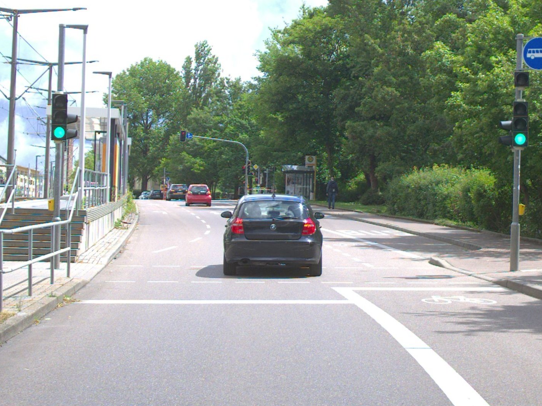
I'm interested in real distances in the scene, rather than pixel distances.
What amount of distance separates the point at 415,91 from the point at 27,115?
1947 centimetres

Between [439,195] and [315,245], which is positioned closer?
[315,245]

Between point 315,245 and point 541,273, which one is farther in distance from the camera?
point 541,273

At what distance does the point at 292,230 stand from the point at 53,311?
6.77m

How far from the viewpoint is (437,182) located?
178ft

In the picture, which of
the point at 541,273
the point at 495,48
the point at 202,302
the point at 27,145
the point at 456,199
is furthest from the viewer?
the point at 27,145

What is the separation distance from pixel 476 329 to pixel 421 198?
43723 mm

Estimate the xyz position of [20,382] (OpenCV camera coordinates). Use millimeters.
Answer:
(-1976, 1404, 10425)

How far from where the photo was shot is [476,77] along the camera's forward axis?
117ft

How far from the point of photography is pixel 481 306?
17.2 m

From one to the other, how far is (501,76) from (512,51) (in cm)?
232

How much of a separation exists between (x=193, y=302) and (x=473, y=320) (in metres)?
3.96

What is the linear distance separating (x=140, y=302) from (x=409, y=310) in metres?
3.54

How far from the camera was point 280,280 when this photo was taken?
21652mm

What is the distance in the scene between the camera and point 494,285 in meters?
21.1

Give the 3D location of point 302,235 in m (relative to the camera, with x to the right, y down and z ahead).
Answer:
(0.51, 0.53, 21.54)

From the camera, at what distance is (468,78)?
3917cm

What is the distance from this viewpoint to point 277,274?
76.6 feet

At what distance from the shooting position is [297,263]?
70.7ft

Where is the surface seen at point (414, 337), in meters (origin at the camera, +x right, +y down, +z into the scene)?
(1.48, 1.37, 13.54)

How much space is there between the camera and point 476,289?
20.2 meters

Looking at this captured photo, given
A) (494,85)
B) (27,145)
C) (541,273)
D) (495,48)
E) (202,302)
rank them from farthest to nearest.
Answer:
(27,145) > (495,48) > (494,85) > (541,273) > (202,302)

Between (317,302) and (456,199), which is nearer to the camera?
(317,302)
